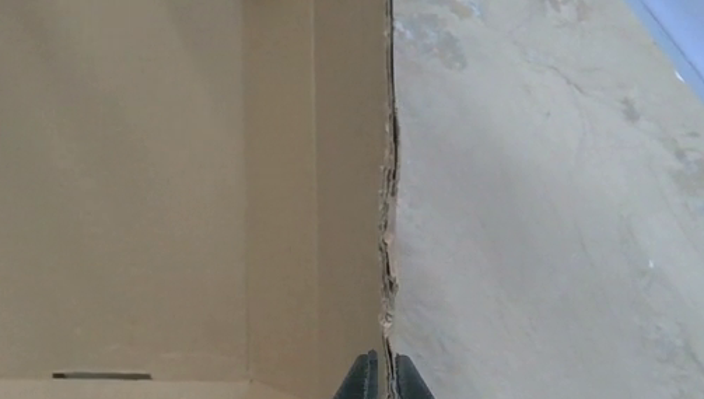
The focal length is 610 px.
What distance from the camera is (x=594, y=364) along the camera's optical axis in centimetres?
42.8

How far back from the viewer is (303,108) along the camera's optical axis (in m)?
0.327

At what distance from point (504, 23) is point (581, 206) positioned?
175 mm

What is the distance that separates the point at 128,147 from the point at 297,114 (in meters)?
0.101

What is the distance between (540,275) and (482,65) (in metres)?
0.183

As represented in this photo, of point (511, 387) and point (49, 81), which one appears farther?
point (511, 387)

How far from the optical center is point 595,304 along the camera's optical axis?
445 mm

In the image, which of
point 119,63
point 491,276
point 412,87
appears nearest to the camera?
point 119,63

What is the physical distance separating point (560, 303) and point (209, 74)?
293 millimetres

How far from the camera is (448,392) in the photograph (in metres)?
0.407

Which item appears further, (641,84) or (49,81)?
(641,84)

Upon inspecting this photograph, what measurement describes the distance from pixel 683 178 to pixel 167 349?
42.6 cm

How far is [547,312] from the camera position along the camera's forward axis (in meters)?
0.438

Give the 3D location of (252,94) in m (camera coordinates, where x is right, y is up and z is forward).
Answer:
(-0.053, 0.057, 0.340)

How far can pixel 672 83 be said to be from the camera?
0.531 m

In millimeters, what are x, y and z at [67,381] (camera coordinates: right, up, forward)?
(-167, -108, 362)

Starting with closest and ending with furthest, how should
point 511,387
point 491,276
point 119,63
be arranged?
point 119,63 < point 511,387 < point 491,276

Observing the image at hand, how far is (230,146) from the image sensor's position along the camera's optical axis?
1.132 ft

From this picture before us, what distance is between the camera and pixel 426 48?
0.509 m

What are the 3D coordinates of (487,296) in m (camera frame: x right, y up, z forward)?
(0.100, -0.071, 0.437)

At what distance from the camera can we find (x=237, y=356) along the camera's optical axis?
1.167 feet

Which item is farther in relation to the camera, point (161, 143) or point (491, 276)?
point (491, 276)

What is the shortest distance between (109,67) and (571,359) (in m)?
0.358
